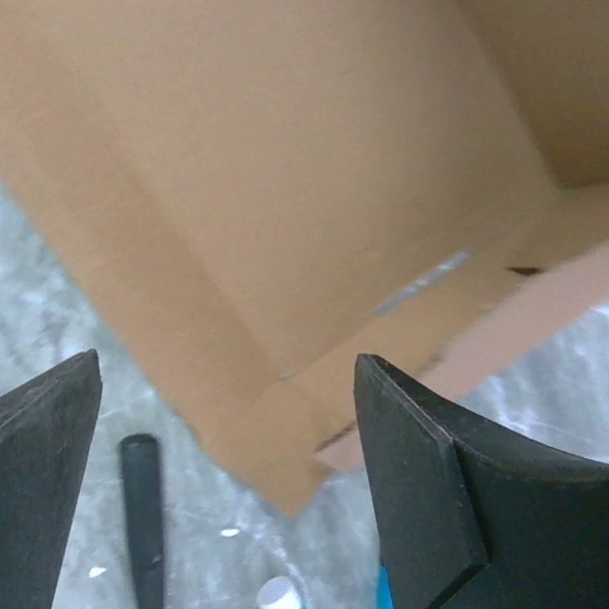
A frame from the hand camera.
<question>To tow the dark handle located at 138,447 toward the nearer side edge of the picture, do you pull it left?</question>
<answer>yes</answer>
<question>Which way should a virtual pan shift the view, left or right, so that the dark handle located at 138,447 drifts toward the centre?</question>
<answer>left</answer>
